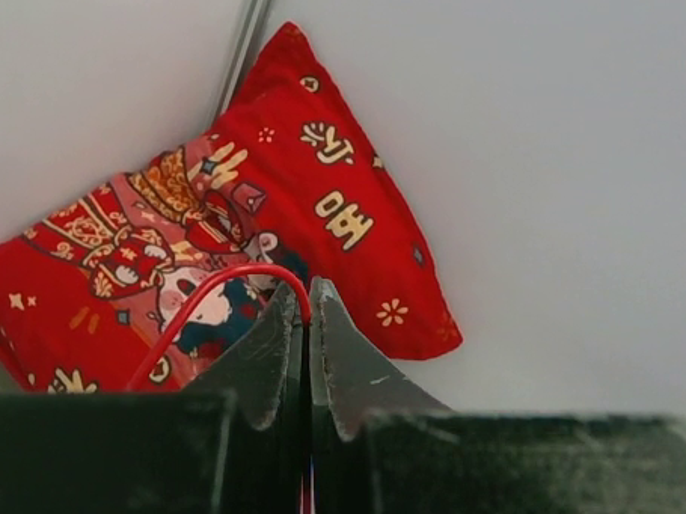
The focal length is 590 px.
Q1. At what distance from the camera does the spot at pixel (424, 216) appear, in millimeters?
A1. 831

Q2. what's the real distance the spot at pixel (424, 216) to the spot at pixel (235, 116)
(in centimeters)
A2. 30.1

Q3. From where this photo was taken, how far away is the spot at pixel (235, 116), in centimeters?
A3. 82.2

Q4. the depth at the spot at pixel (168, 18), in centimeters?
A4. 71.8

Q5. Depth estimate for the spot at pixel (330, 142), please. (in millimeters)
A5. 789

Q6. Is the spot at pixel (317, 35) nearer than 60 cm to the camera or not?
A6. no

